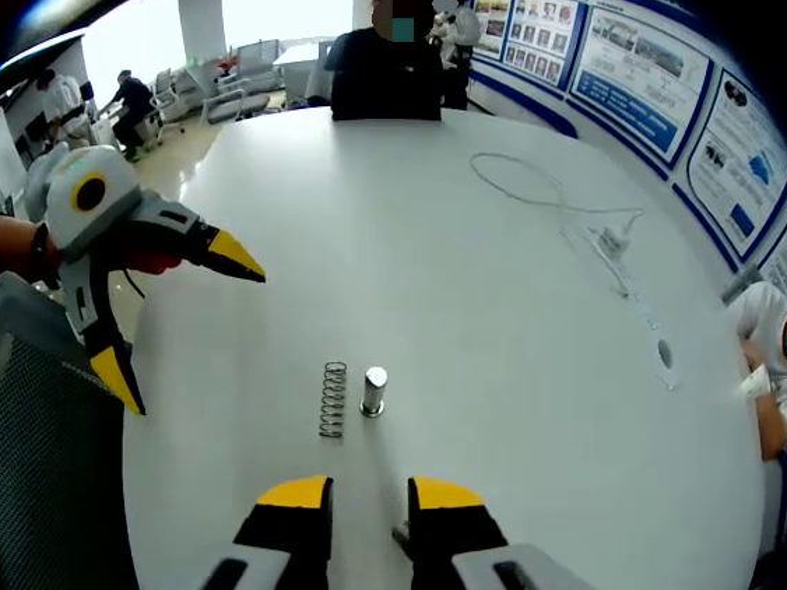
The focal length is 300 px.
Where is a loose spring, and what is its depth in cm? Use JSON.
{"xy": [334, 400], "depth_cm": 20.1}
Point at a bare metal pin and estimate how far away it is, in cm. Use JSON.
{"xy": [372, 389], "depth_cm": 15.2}
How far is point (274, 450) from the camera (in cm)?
18.1
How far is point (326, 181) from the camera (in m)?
0.333
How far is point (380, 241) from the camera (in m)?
0.280
